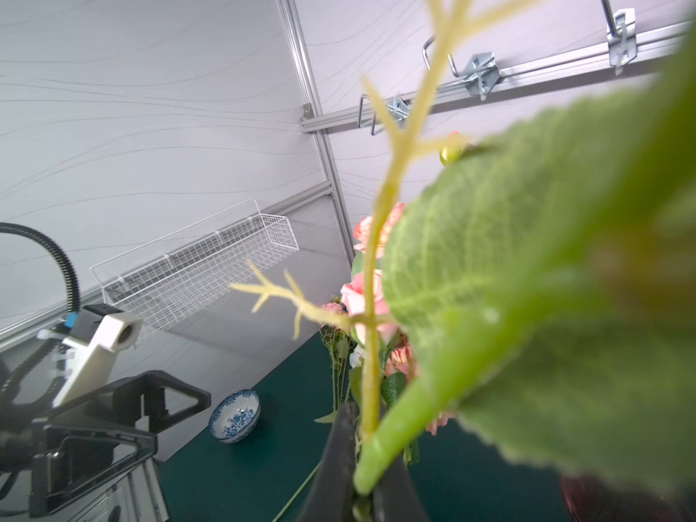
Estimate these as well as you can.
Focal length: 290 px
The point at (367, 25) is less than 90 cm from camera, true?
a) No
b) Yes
b) Yes
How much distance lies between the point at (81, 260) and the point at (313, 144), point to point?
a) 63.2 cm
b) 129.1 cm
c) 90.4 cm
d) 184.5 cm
a) 63.2 cm
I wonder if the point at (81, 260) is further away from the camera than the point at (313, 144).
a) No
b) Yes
a) No
